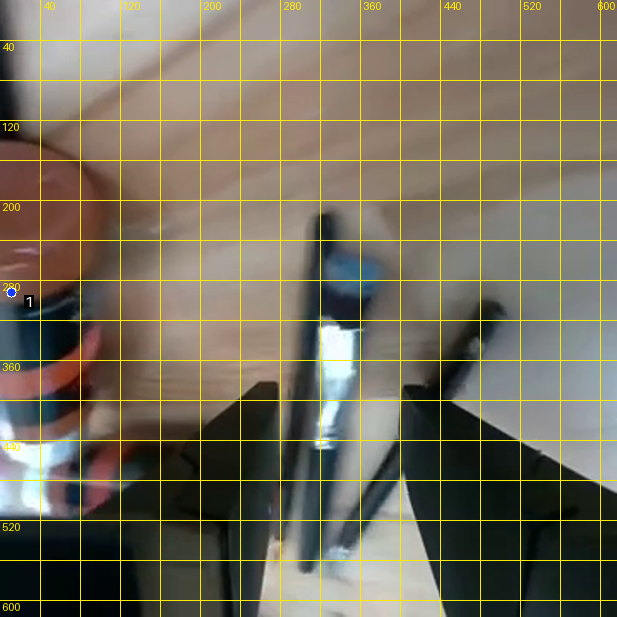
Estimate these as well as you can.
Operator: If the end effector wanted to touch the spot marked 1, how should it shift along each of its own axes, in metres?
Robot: 0.06 metres left, 0.02 metres up, 0.00 metres back.
